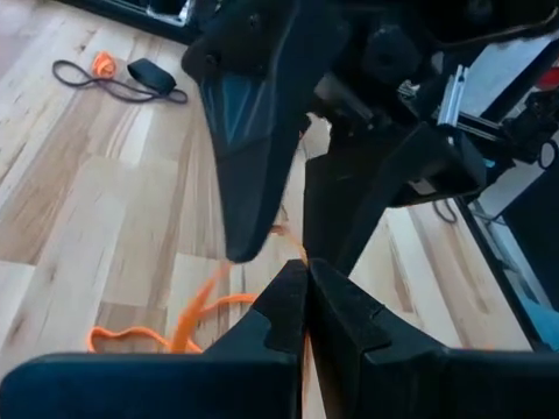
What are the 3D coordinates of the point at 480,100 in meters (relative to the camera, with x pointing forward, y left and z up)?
(2.857, -1.515, 0.821)

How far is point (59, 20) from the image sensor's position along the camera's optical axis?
43.9 cm

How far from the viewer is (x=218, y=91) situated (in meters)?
0.14

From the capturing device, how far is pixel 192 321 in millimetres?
259

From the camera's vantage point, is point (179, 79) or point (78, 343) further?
point (179, 79)

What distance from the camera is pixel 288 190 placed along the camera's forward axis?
395 millimetres

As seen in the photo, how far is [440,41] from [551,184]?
7.565 ft

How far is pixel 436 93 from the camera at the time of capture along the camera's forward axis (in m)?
0.60

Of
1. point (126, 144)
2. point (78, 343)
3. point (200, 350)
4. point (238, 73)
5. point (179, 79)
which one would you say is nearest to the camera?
point (238, 73)

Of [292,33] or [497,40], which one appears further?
[497,40]

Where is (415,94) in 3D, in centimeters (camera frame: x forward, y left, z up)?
(61.6, -22.0, 18.6)

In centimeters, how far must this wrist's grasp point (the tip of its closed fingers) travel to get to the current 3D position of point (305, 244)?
3.7

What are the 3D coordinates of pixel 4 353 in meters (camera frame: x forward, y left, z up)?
(0.204, 0.153, -0.080)

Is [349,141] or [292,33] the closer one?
[292,33]

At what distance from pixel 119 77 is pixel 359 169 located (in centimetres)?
35.8

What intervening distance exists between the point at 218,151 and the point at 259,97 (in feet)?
0.08

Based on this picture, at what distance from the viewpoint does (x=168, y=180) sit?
0.34 meters

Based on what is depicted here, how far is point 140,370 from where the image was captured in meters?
0.03

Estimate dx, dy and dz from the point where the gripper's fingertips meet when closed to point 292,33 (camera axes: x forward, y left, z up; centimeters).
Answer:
(0.2, 0.5, 7.2)

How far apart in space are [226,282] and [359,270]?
134 millimetres

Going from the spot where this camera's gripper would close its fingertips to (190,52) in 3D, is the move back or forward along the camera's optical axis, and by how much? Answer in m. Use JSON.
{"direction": "forward", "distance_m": 0.024}

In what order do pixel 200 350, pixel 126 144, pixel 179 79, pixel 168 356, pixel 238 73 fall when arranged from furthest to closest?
pixel 179 79, pixel 126 144, pixel 200 350, pixel 238 73, pixel 168 356

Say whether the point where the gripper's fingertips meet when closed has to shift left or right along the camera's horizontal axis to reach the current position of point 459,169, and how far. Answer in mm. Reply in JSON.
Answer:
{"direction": "right", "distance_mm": 71}

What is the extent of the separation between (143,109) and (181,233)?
0.532 feet

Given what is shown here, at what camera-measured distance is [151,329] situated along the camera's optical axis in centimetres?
24.5

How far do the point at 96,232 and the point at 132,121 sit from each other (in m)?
0.14

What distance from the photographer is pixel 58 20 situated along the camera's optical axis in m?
0.44
